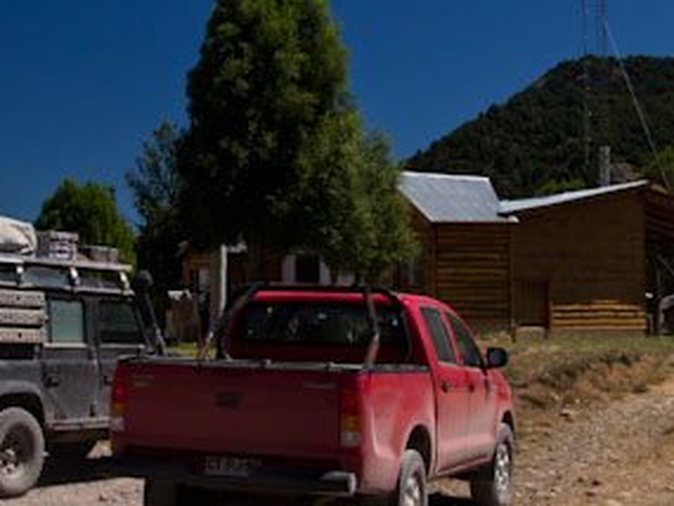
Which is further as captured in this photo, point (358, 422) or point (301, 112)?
point (301, 112)

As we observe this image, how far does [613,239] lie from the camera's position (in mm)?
37603

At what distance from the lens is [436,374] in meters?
9.24

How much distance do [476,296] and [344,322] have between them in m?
26.7

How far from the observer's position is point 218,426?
819 centimetres

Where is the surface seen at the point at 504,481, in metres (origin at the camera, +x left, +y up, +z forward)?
(-1.48, -2.02, 11.22)

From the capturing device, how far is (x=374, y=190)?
2644 cm

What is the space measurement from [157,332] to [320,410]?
581 centimetres

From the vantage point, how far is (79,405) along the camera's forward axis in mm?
12153

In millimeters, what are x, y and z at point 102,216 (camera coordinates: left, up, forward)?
(13505, 2098, 69367)

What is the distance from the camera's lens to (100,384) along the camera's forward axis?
12449mm

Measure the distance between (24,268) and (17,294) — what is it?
42 cm

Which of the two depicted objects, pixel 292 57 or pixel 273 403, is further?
pixel 292 57

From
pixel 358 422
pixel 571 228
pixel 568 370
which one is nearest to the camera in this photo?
pixel 358 422

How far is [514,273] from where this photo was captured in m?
36.7

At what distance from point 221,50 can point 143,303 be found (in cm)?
946

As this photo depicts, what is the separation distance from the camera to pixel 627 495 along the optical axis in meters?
11.8

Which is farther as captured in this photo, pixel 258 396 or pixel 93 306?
pixel 93 306

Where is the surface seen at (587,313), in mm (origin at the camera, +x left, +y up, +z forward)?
(-7408, -1749, 37179)

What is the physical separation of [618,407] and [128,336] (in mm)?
7600

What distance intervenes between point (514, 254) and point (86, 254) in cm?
2509

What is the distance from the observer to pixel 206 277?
1679 inches

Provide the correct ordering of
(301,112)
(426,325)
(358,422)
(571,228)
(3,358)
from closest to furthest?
(358,422), (426,325), (3,358), (301,112), (571,228)
